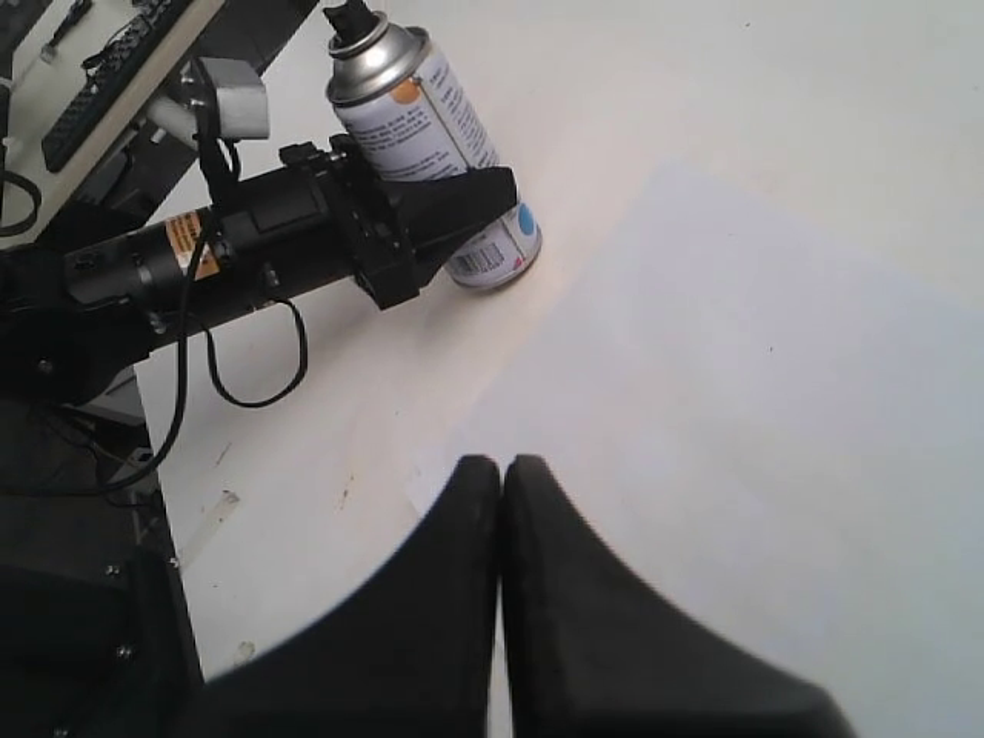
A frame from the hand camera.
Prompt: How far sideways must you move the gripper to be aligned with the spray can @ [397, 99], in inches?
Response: 1.6 inches to the left

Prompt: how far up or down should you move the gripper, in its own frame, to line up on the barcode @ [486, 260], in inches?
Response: 1.4 inches down

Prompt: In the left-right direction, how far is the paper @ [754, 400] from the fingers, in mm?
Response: 113 millimetres to the right

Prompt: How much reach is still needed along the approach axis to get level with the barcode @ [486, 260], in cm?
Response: 32.2 centimetres

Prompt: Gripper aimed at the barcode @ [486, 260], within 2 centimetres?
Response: No

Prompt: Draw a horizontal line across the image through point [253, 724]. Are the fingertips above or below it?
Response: Above

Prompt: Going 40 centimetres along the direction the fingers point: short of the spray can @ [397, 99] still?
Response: No

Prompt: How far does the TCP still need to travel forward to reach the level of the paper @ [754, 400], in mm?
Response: 194 millimetres

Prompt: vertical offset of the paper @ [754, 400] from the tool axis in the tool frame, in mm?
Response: 65 millimetres down

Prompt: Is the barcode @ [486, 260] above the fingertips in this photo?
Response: Yes

